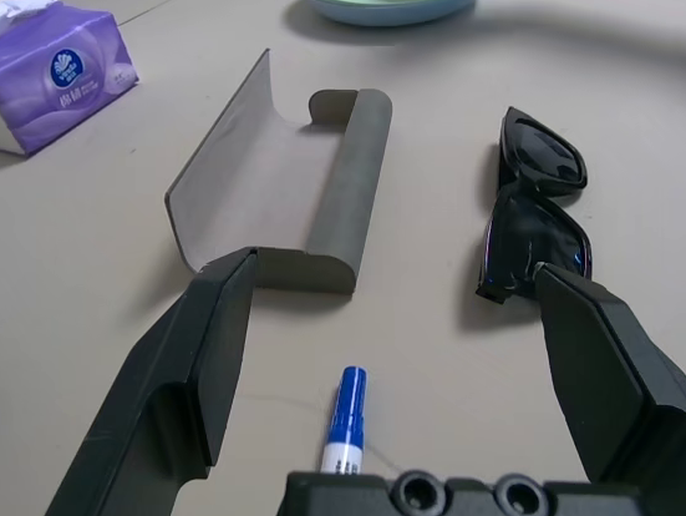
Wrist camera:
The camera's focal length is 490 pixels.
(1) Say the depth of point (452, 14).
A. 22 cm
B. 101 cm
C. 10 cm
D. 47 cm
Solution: D. 47 cm
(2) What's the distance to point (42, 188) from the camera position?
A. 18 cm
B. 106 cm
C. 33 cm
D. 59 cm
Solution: C. 33 cm
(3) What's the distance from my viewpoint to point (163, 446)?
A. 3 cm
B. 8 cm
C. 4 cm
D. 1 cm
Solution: B. 8 cm
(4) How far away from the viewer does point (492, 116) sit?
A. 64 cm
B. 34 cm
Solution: B. 34 cm
